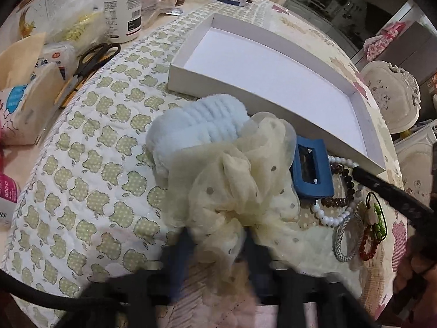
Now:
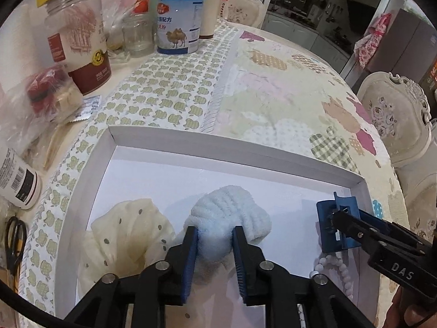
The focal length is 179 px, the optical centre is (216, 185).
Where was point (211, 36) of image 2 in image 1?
[251, 1]
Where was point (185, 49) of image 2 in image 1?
[238, 2]
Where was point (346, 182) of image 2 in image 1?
[346, 90]
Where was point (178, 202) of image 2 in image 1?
[257, 54]
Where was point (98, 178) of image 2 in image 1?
[204, 31]
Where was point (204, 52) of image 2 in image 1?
[250, 8]
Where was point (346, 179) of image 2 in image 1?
[345, 87]
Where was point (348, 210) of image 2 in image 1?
moved
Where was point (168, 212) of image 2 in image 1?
[252, 55]
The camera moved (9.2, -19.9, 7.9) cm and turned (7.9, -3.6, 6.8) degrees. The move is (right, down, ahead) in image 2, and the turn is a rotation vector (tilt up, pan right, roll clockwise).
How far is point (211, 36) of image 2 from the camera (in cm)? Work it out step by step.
In image 1: (251, 1)
Lens distortion: too large to triangulate
Estimated depth ≈ 38.5 cm
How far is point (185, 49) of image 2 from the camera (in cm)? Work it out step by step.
In image 1: (238, 2)
Lens distortion: too large to triangulate
Estimated depth ≈ 30.5 cm
